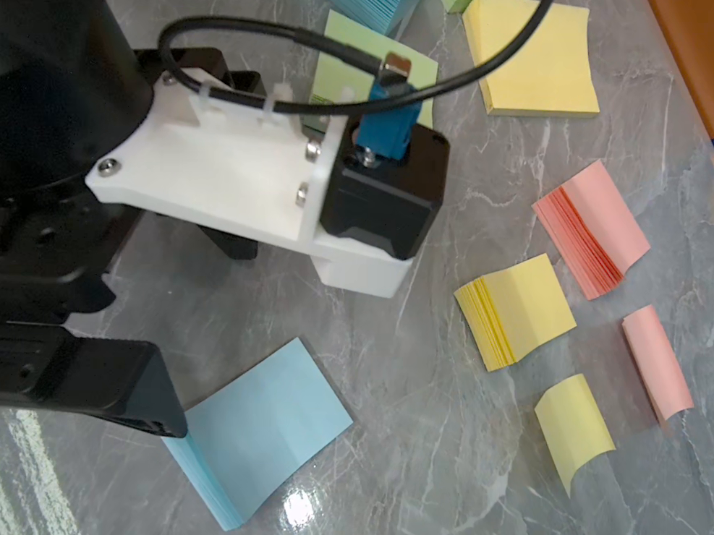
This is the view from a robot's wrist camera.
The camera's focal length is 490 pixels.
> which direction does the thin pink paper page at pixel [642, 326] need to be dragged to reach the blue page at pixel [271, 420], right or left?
left
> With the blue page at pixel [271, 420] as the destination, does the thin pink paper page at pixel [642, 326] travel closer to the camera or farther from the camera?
closer
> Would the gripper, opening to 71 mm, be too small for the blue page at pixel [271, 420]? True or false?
false
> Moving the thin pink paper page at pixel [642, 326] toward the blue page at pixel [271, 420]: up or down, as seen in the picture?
down
